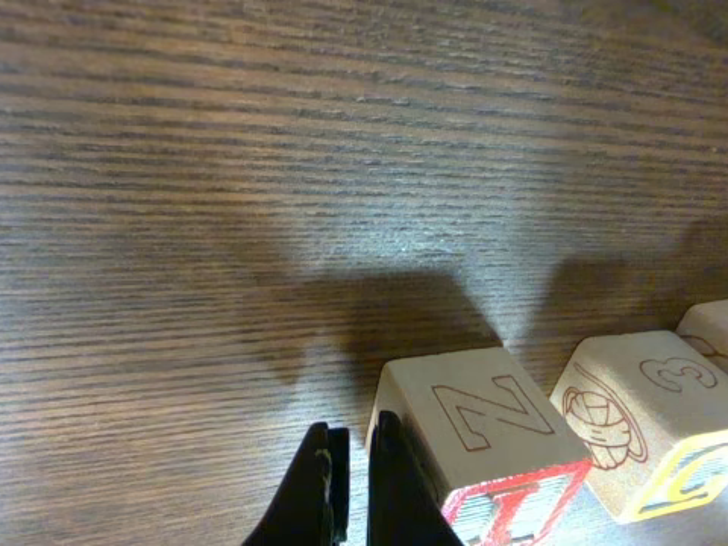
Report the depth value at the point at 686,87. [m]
Somewhere near 0.089 m.
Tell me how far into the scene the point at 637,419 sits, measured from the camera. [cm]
Somewhere near 10.4 cm.
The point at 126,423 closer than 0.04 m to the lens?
No
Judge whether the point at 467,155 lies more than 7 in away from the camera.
No
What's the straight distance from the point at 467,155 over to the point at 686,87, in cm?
About 4.2 cm apart.
